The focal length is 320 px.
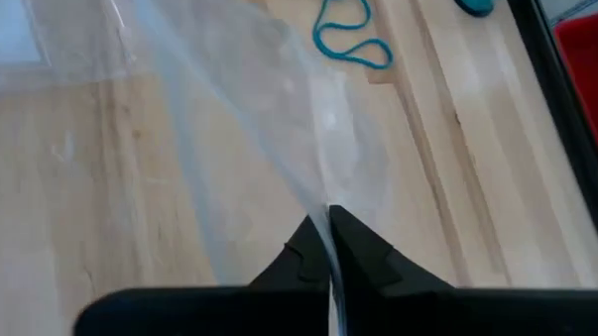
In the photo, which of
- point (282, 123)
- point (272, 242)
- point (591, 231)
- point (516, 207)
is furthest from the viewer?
point (591, 231)

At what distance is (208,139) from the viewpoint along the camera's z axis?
8.04 inches

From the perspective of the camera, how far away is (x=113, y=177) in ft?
0.59

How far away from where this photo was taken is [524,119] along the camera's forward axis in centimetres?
32.5

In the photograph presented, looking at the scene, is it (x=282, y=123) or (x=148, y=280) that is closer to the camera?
(x=148, y=280)

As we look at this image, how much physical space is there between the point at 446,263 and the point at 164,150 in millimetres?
220

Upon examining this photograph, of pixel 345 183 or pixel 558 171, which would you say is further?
pixel 558 171

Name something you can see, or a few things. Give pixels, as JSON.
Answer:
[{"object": "rubber bands", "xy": [334, 55]}]

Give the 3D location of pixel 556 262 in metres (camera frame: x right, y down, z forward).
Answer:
(0.240, 0.088, 0.293)

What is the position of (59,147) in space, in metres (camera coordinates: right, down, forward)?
(-0.129, -0.011, 0.174)

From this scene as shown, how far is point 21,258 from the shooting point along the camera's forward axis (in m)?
0.16

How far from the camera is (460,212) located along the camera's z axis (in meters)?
0.27

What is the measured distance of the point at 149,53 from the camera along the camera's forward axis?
20.2cm

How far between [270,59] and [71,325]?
0.19 meters

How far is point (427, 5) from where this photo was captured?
310 millimetres

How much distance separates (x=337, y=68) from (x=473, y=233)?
176 millimetres

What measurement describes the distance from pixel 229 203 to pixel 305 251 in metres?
0.14

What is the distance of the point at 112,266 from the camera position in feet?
0.56
